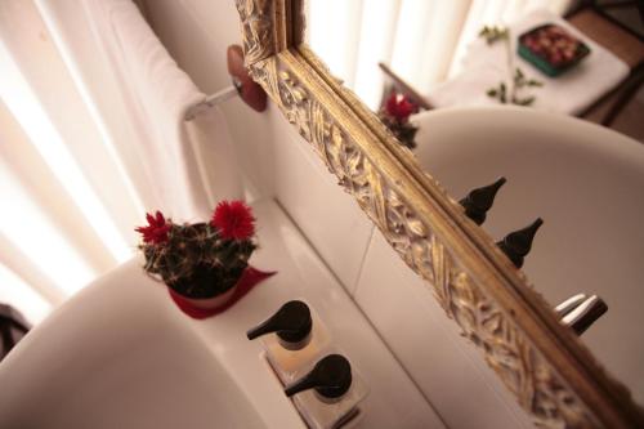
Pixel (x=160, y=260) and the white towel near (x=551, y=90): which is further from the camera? Pixel (x=160, y=260)
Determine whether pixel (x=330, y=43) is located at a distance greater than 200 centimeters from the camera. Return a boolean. False
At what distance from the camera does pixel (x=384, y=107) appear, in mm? 1419 millimeters
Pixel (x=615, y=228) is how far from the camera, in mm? 1190 millimeters
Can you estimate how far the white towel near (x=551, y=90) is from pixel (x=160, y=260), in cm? 115.8 centimeters
